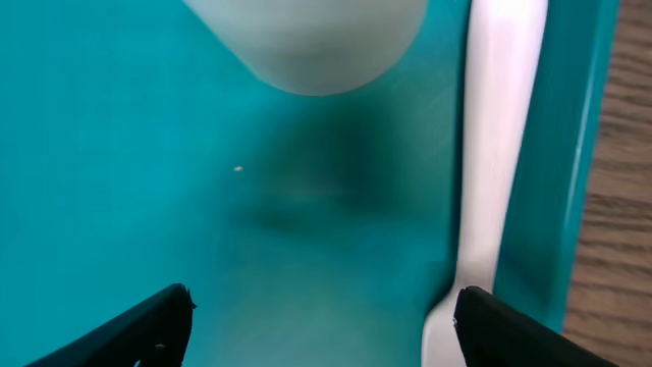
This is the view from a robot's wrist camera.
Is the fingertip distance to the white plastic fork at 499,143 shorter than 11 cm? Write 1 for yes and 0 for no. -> 1
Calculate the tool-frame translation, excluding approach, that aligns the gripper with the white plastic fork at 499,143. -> right 5.6 cm and up 3.9 cm
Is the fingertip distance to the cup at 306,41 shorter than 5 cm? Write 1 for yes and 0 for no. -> 0
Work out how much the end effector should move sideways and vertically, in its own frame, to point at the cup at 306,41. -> left 0.6 cm and up 6.8 cm
